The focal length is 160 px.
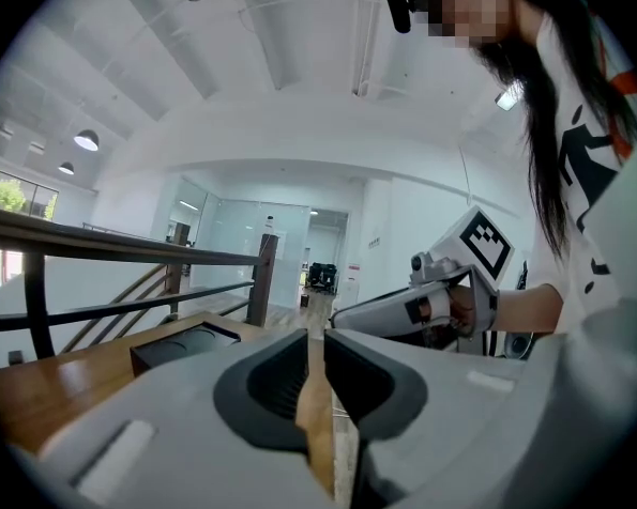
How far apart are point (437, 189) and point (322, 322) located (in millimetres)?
2719

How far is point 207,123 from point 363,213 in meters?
3.244

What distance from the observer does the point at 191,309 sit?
6.924 feet

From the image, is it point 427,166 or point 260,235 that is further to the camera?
point 260,235

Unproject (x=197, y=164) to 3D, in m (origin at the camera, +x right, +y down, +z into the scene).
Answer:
(-1.718, -1.274, 1.778)

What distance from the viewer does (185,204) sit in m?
2.822

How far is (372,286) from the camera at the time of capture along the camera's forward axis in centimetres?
196.7

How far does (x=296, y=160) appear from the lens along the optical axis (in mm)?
1647

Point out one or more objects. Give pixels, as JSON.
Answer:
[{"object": "container", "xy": [176, 352]}]

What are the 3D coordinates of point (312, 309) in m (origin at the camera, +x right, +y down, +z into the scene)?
(-0.145, 1.265, 3.601)

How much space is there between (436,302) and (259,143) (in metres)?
2.230

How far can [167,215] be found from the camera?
7.390 feet

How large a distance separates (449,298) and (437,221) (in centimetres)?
189.7

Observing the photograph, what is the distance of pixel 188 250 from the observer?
23.27 inches

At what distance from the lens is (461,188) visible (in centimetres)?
149.2

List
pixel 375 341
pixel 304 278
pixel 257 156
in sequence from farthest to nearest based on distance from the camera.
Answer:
pixel 304 278
pixel 257 156
pixel 375 341

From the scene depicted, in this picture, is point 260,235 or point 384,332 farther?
point 260,235

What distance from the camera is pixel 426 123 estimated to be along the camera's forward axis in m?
1.571
